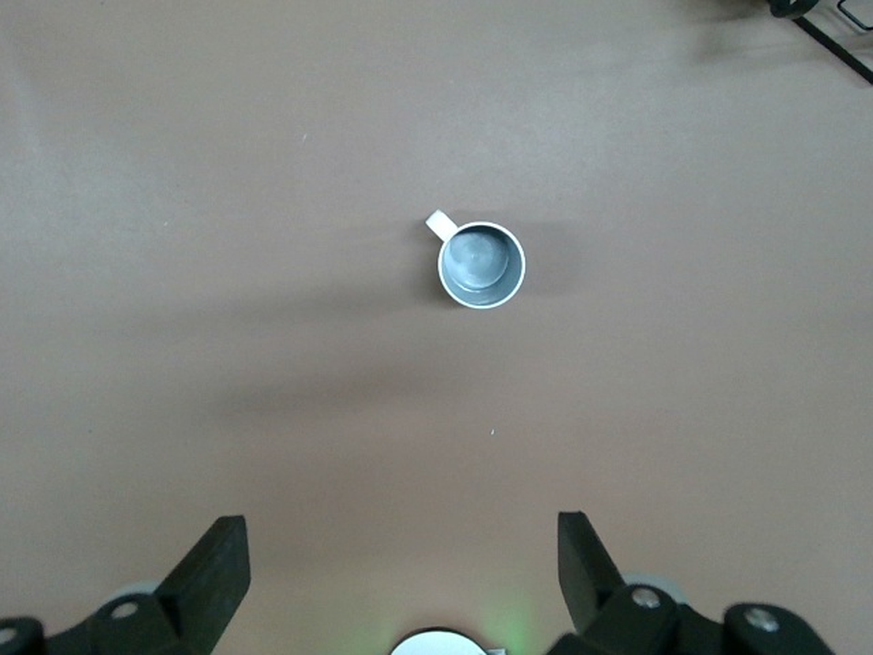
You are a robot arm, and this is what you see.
forward reach from the jaw tips to the cup @ (x=480, y=262) (centimetres): 43.6
planar gripper move to the cup @ (x=480, y=262) (centimetres; use signs: + is right and down): [6.0, -8.4]
